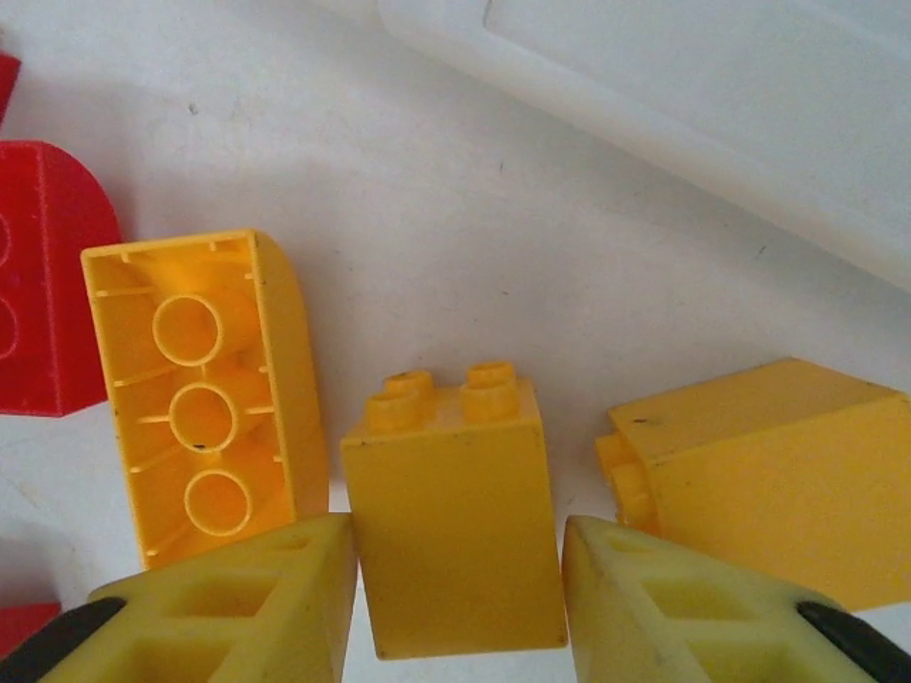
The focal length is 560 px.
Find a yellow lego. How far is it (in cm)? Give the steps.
Position in the image: (444, 463)
Opposite edges: (354, 524), (549, 501)
Apparent size = sqrt((549 - 354)^2 + (524 - 501)^2) = 196 px
Real size ≈ 3.1 cm
Depth = focal length * real size / apparent size = 560 * 3.1 / 196 = 8.9 cm
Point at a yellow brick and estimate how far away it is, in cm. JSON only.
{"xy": [770, 468], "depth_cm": 8.2}
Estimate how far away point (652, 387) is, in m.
0.112
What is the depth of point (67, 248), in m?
0.098
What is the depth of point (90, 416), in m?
0.124
